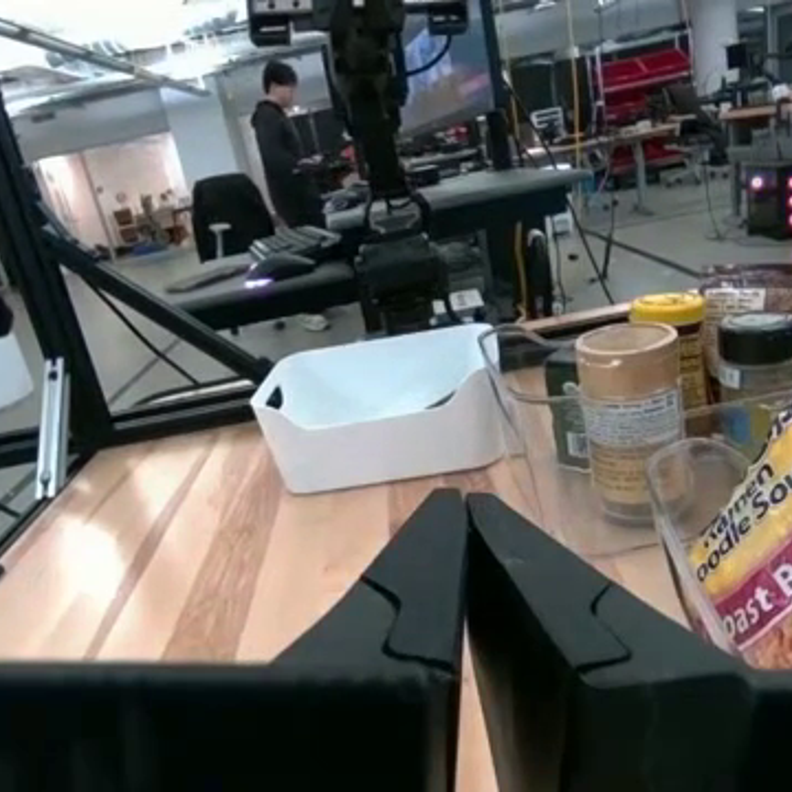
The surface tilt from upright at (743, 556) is 36°.
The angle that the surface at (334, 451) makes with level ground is 87°.
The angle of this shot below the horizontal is 21°.
